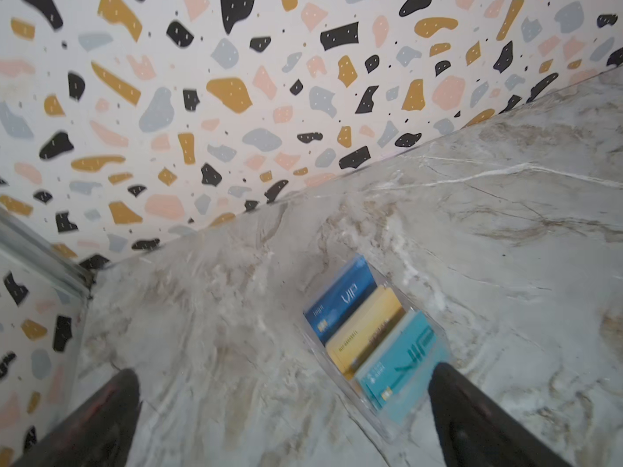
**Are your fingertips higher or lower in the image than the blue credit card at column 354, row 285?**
Lower.

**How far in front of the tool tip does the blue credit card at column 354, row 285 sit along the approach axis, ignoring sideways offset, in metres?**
0.184 metres.

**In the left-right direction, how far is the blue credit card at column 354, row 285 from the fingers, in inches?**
3.1 inches right.

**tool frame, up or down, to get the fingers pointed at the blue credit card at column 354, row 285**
Down.

